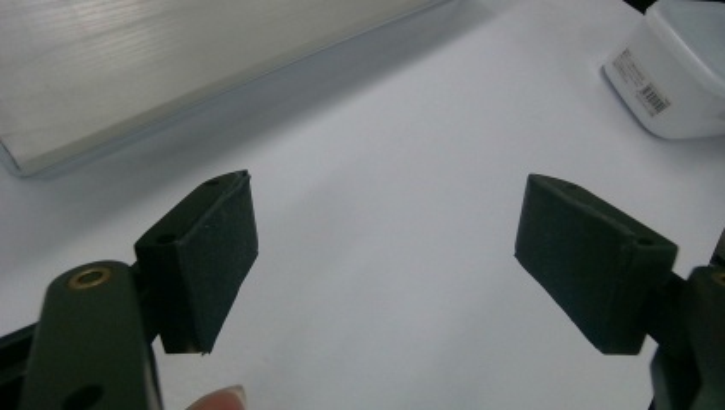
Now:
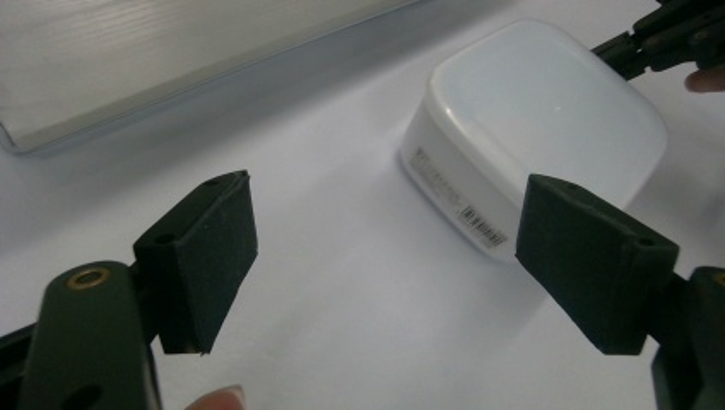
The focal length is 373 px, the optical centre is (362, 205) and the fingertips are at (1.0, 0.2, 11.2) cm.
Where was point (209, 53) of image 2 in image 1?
[205, 74]
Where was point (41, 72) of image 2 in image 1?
[44, 99]
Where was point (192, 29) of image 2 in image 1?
[188, 52]
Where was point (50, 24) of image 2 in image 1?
[51, 54]
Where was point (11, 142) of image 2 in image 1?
[16, 166]
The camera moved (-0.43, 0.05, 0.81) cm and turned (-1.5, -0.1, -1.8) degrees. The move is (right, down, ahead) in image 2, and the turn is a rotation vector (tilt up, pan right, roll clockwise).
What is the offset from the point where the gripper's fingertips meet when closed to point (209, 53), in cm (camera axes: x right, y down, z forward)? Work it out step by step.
Same point in image 1: (205, 74)
Lens distortion: small
Corrected for the turn = (205, 74) rotated by (1.5, 0.1, 1.8) degrees = (209, 58)
Shift in y = 58 - 53 = 5 px, too small to triangulate
Depth by eye ≈ 22.1 cm
Right of the camera ≈ -9.2 cm
Down from the camera ≈ -9.1 cm
Offset = (right, down, depth) - fingertips = (-9.2, -9.1, 22.1) - (1.0, 0.2, 11.2) = (-10.2, -9.3, 10.9) cm
Between the fingers? no
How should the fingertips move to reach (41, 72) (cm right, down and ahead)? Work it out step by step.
Same point in image 1: (44, 99)
Lens distortion: small
Corrected for the turn = (44, 99) rotated by (1.5, 0.1, 1.8) degrees = (46, 79)
Shift in y = 79 - 72 = 7 px, too small to triangulate
Depth by eye ≈ 19.0 cm
Right of the camera ≈ -16.5 cm
Down from the camera ≈ -6.9 cm
Offset = (right, down, depth) - fingertips = (-16.5, -6.9, 19.0) - (1.0, 0.2, 11.2) = (-17.5, -7.1, 7.8) cm
Between the fingers? no
